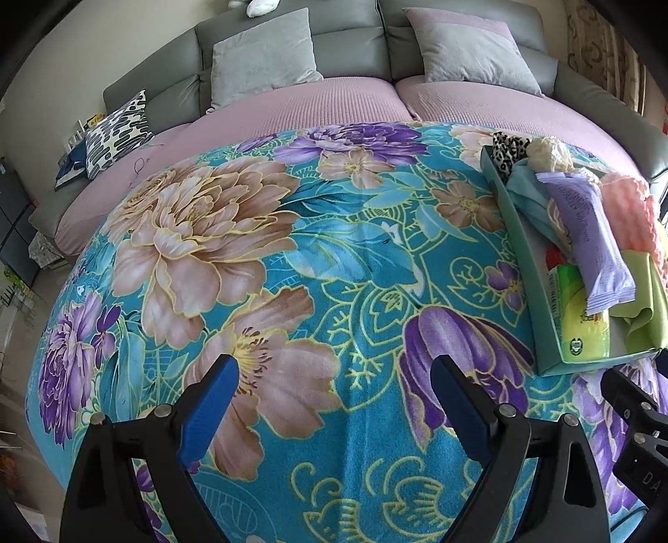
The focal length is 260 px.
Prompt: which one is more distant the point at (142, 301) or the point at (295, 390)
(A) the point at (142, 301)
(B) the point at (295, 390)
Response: A

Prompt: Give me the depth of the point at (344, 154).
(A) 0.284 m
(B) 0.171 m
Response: A

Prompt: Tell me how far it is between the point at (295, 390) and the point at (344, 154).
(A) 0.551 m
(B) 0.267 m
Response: B

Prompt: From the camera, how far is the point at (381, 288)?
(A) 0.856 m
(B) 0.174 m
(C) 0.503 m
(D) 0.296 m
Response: B

